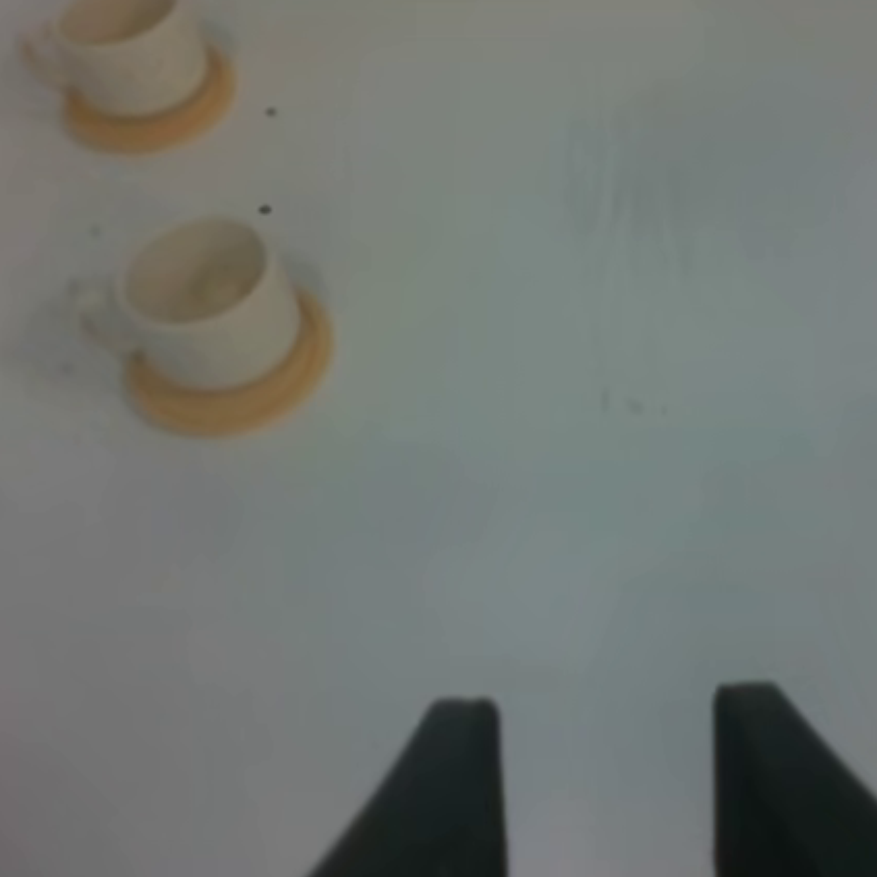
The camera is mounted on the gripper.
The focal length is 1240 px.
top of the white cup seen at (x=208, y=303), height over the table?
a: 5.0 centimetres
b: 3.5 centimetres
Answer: a
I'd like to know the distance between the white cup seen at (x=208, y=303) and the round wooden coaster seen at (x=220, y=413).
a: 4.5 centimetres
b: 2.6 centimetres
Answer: a
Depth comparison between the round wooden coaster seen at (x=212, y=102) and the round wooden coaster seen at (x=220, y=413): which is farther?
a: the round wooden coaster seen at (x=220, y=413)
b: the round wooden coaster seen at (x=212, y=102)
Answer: b
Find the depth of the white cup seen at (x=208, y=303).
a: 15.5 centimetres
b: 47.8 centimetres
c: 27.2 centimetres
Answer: b
